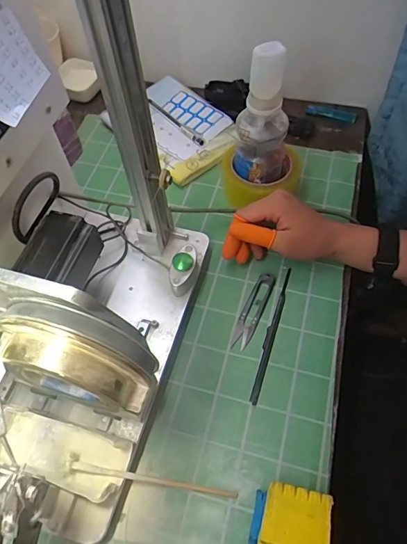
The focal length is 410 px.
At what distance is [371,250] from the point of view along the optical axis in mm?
465

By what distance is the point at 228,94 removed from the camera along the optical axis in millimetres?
653

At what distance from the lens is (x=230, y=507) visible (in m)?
0.38

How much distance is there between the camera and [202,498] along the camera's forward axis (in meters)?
0.38

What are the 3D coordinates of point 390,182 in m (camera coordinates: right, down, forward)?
(0.285, -0.136, 0.624)

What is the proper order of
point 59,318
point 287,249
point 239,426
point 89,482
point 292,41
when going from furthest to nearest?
point 292,41 → point 287,249 → point 239,426 → point 89,482 → point 59,318

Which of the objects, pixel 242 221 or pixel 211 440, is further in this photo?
pixel 242 221

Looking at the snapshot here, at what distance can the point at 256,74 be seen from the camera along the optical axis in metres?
0.43

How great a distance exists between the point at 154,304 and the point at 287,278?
0.16 meters

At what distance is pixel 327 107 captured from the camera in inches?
24.80

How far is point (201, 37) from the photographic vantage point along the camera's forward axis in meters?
0.67

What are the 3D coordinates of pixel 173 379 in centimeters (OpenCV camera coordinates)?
(-3.2, 11.7, 44.6)

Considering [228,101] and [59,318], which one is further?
[228,101]

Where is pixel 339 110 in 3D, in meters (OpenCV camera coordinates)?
(0.207, -0.247, 0.626)

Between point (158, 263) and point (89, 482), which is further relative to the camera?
point (158, 263)

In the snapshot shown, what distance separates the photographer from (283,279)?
498 millimetres

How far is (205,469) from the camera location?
15.62 inches

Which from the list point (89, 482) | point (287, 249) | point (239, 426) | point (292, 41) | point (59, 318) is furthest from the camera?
point (292, 41)

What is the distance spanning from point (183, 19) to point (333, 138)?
0.30m

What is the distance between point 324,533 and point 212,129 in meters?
0.52

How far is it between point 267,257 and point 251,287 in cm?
4.4

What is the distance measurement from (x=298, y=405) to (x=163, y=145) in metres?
0.40

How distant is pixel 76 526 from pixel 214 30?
68.1cm
